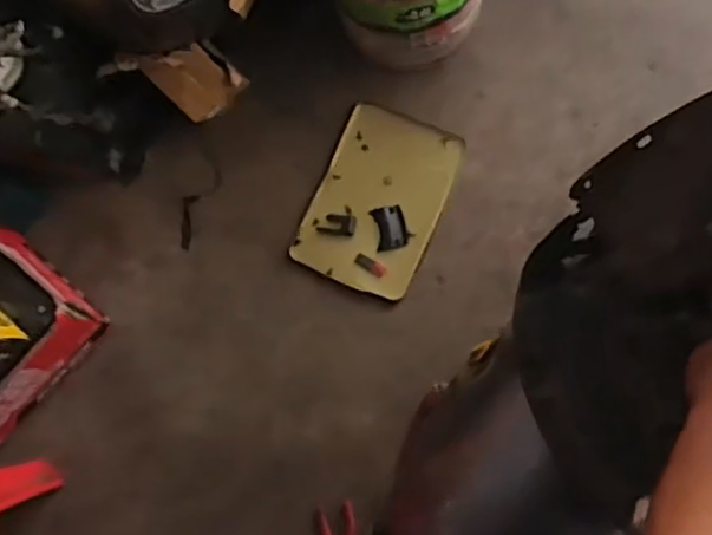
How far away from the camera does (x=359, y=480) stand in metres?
1.300

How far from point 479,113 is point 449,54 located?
0.115 metres

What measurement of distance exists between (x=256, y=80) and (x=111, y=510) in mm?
754

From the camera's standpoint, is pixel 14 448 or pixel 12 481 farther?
pixel 14 448

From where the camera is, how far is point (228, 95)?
1.290 metres

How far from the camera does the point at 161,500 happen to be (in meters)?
1.313

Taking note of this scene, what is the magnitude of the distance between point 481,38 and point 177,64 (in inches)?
20.07

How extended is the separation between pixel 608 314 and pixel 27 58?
921 millimetres

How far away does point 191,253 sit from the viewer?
134.6cm

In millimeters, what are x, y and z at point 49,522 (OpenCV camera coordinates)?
(-494, 414, 1300)

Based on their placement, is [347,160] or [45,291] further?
[347,160]

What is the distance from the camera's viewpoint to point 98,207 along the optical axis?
4.679 feet

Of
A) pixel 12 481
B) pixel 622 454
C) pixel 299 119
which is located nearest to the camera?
pixel 622 454

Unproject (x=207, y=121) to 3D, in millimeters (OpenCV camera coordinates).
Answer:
(-247, -246, 1306)

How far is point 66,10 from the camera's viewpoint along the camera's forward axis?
1.218 meters

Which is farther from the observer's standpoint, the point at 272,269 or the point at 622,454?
the point at 272,269

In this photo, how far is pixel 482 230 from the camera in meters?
1.298

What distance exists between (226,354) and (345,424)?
232mm

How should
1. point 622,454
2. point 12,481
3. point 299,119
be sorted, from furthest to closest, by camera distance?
point 299,119
point 12,481
point 622,454

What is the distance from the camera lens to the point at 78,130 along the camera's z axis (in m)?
1.292

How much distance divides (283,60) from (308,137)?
5.32 inches

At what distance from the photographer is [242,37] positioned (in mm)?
1256

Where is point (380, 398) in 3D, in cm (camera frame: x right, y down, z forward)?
(4.5, 22.3, 130.9)
